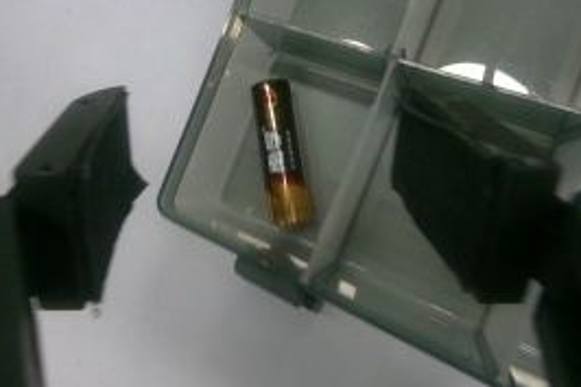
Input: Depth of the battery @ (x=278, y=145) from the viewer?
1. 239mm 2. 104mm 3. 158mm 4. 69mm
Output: 3.
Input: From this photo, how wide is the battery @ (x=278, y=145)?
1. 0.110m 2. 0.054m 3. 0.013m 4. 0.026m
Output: 3.
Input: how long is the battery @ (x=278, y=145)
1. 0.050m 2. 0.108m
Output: 1.
